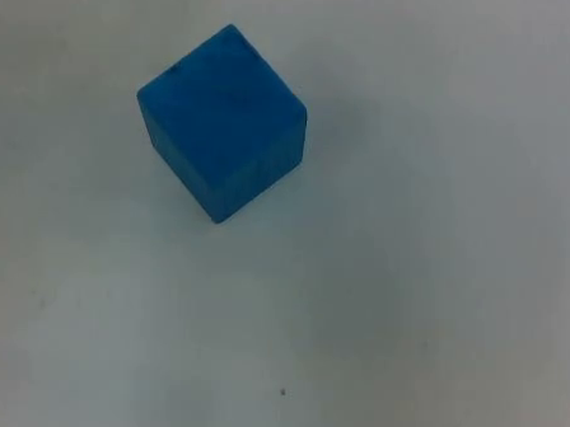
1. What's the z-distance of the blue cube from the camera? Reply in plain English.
The camera is separated from the blue cube by 305 millimetres.
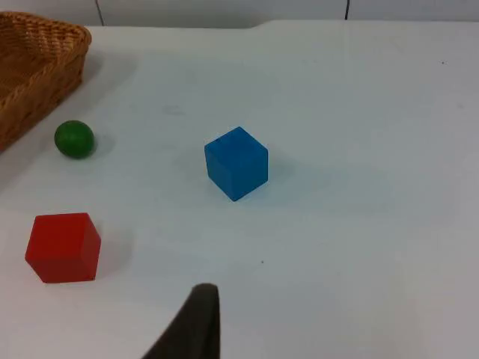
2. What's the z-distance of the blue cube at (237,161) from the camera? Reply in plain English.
The camera is separated from the blue cube at (237,161) by 466 millimetres.
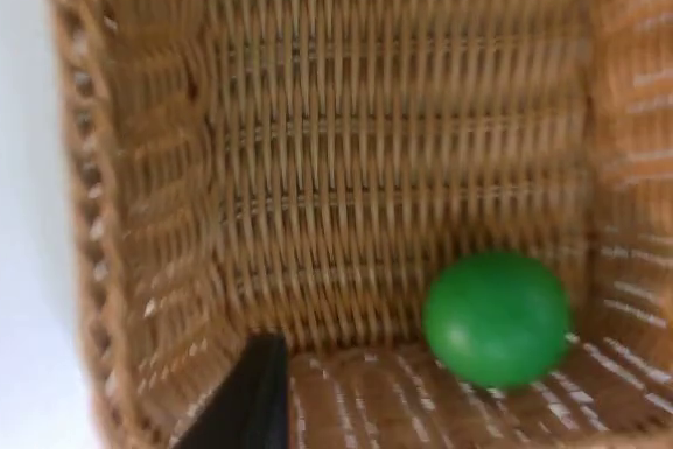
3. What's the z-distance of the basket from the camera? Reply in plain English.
The camera is separated from the basket by 197 millimetres.
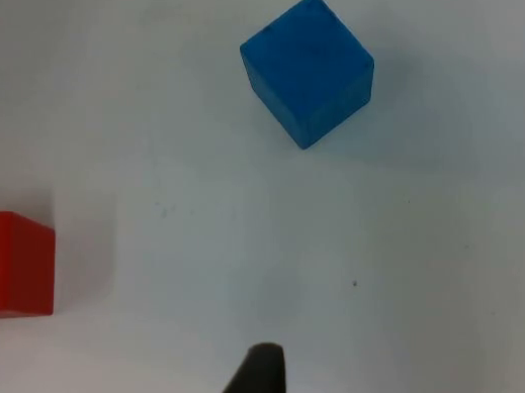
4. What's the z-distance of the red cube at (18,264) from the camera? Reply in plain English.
The camera is separated from the red cube at (18,264) by 300 millimetres.
